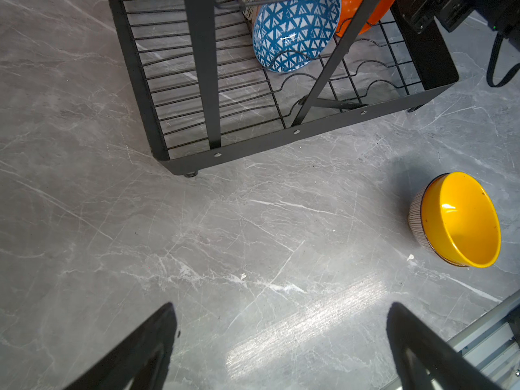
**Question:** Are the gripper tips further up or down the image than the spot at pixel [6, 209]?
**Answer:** The gripper tips are further down in the image.

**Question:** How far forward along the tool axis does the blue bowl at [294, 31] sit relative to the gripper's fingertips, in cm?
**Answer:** Close to 32.2 cm.

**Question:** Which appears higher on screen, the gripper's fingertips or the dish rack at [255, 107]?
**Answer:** In the frame, the dish rack at [255, 107] appears higher than the gripper's fingertips.

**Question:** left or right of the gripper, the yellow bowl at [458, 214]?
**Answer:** The answer is right.

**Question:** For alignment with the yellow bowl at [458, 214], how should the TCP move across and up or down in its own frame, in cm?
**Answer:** It's 24.8 cm right and 8.0 cm down.

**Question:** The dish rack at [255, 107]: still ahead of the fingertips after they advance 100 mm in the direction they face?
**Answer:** yes

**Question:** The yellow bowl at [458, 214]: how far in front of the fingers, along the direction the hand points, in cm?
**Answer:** I'd say 20.1 cm.

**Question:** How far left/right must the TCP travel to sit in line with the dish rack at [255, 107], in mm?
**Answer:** About 43 mm left.

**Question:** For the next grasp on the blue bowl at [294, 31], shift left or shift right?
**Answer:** Going by the photo, right.

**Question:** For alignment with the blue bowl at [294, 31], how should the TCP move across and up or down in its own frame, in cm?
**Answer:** You'd move 1.4 cm right and 13.9 cm up.

